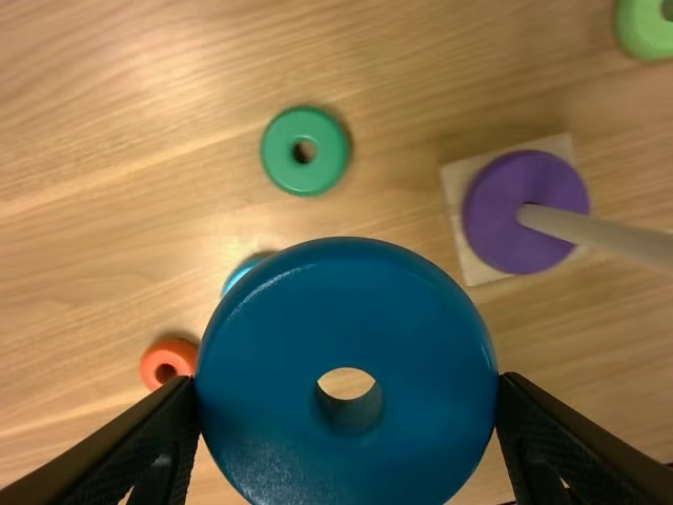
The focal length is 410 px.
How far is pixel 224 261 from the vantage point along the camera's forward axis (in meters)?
0.299

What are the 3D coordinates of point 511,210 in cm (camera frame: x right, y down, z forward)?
(10.4, -2.4, 24.8)

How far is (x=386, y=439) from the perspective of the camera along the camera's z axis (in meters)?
0.087

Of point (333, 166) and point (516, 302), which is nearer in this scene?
point (333, 166)

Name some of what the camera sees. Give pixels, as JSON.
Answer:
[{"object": "dark blue ring", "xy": [436, 348]}, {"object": "dark green ring", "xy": [306, 150]}]

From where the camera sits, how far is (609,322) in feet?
1.000

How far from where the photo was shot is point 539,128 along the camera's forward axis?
0.906ft

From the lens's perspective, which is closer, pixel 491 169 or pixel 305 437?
pixel 305 437

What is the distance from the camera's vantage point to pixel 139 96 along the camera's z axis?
10.82 inches

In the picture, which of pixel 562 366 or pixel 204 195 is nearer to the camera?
pixel 204 195

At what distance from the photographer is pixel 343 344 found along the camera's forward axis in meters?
0.083

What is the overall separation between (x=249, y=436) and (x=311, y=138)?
207mm

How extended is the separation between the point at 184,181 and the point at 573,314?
299mm

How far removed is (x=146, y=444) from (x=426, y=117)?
0.259 meters

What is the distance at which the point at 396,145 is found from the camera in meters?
0.280

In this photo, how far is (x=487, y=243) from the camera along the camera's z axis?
0.831 ft

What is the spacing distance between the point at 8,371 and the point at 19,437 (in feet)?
0.190

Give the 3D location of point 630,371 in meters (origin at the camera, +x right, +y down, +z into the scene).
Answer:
(0.223, 0.094, 0.313)
